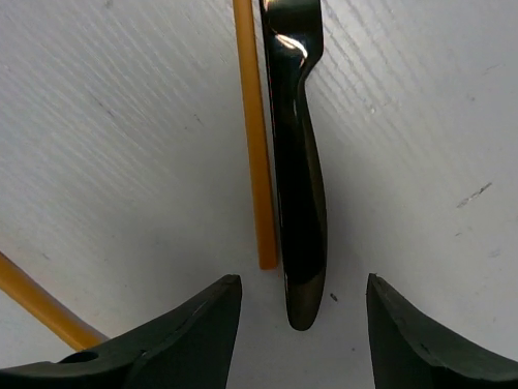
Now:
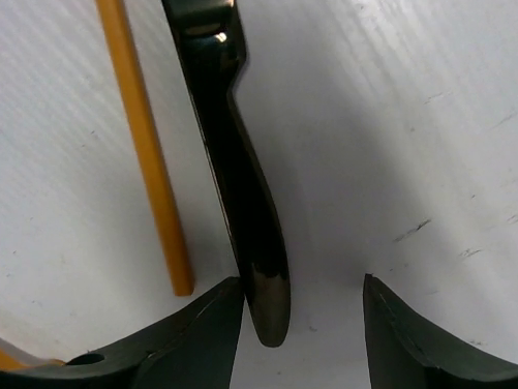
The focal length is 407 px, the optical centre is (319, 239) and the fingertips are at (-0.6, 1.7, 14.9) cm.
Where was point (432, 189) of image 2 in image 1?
[492, 154]
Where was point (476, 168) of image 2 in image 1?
out of view
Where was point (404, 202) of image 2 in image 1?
[468, 167]
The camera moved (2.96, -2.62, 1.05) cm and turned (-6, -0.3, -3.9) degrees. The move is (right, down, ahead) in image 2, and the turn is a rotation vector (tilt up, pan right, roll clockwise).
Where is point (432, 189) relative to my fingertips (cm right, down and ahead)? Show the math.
In image 1: (492, 154)
Lens distortion: small
Without the rotation = (492, 154) rotated by (6, 0.3, 3.9) degrees = (506, 121)
Parallax in x = 506 - 432 = 74 px
Pixels from centre = 506 - 319 = 187 px
Depth = (focal length × move right - pixels from centre × move ahead) / parallax = (407 × 2.96 - 187 × 1.05) / 74 = (1204.72 - 196.35) / 74 = 1008.37 / 74 = 13.6 cm
Right of the camera = (x - centre x) × depth / focal length = (432 - 319) × 13.6 / 407 = 3.8 cm
Down from the camera = (y - centre y) × depth / focal length = (189 - 239) × 13.6 / 407 = -1.7 cm
From the fingertips = (right, down, depth) - fingertips = (3.8, -1.7, 13.6) - (-0.6, 1.7, 14.9) = (4.4, -3.4, -1.3) cm
Would the fingertips close on that exact spot? no
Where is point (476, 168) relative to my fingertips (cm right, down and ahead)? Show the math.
In image 1: out of view, so can't triangulate
Depth ≈ 13.2 cm
Right of the camera = (x - centre x) × depth / focal length = (476 - 319) × 13.2 / 407 = 5.1 cm
Down from the camera = (y - centre y) × depth / focal length = (168 - 239) × 13.2 / 407 = -2.3 cm
From the fingertips = (right, down, depth) - fingertips = (5.1, -2.3, 13.2) - (-0.6, 1.7, 14.9) = (5.7, -4.0, -1.7) cm
Would the fingertips close on that exact spot? no
